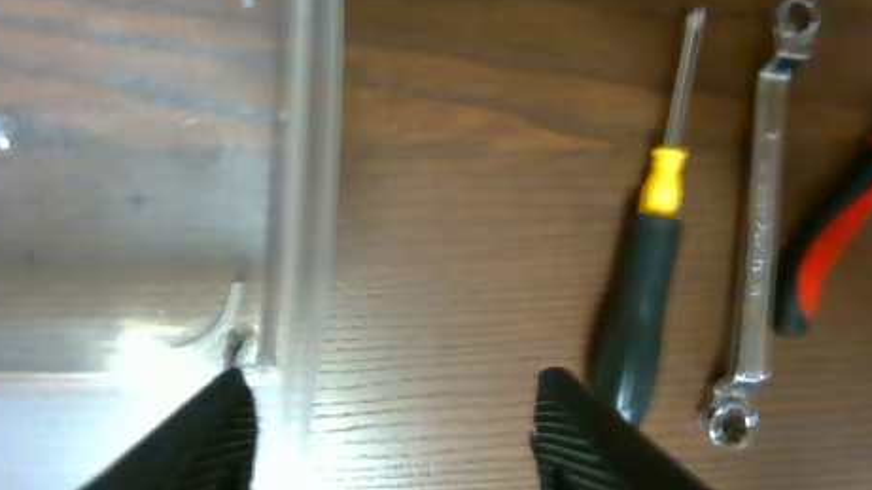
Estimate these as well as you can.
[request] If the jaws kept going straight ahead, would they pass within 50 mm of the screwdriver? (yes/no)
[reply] No
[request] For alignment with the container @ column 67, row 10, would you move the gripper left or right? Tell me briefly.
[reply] Confirmed: left.
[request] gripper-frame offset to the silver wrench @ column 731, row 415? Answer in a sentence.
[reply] Move the gripper 127 mm right, 100 mm down and 103 mm forward.
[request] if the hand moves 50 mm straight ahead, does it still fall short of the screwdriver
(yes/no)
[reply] Yes
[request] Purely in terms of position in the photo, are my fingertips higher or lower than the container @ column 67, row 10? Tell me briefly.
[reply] The fingertips are lower in the photo.
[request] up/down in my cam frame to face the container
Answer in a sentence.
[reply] That's a move up.
